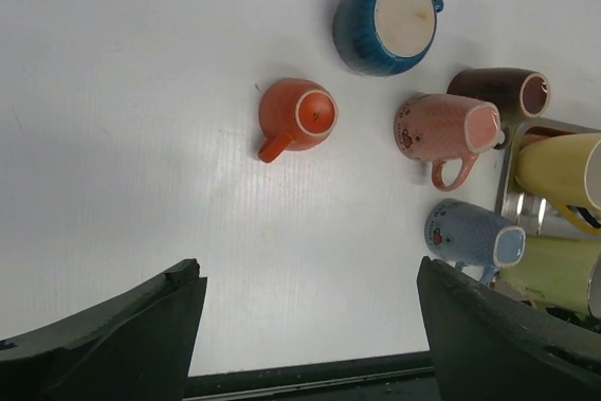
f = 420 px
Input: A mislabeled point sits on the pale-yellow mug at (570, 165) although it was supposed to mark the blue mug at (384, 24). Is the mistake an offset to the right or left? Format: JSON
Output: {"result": "right"}
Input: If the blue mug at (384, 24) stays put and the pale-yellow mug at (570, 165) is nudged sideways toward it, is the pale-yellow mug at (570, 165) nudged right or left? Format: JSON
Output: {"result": "left"}
